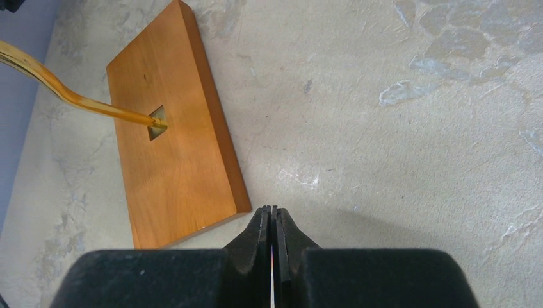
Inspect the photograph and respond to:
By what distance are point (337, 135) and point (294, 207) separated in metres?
0.06

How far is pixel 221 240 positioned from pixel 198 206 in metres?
0.04

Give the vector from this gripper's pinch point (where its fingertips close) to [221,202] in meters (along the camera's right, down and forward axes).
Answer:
(-0.038, -0.003, 0.059)

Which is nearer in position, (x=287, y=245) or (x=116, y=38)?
(x=287, y=245)

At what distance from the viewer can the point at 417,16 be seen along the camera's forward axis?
0.17 meters

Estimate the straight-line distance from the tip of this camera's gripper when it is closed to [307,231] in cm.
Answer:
5.2

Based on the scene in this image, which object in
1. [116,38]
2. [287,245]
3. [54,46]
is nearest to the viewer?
[287,245]

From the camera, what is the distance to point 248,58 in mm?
235

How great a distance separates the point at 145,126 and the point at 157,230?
0.317 ft

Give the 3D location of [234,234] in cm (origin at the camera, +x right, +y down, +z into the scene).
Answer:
(-3.4, 6.2, 22.1)

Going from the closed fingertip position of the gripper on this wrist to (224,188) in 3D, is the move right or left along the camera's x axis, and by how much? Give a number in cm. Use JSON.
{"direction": "left", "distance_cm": 3.6}

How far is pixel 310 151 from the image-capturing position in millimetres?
197

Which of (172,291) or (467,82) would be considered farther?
(467,82)

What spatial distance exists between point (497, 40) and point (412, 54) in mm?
42

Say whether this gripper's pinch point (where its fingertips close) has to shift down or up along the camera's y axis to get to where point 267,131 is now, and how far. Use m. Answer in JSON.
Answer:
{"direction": "up", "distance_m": 0.056}

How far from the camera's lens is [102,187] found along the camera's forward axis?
0.32 meters

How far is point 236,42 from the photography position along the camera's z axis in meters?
0.24

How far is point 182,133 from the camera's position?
9.19 inches

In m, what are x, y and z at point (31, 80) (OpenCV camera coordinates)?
(-0.402, -0.125, 0.451)

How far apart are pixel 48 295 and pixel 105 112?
302 millimetres

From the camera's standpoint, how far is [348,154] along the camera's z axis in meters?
0.18

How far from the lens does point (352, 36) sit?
191mm

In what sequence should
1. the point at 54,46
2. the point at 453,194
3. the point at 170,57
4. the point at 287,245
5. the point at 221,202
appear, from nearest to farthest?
the point at 287,245 < the point at 453,194 < the point at 221,202 < the point at 170,57 < the point at 54,46

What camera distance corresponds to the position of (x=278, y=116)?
8.40 inches

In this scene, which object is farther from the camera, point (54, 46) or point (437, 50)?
point (54, 46)

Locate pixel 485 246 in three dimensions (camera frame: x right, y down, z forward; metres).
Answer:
(0.108, 0.046, 0.142)

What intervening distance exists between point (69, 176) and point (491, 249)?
44.2cm
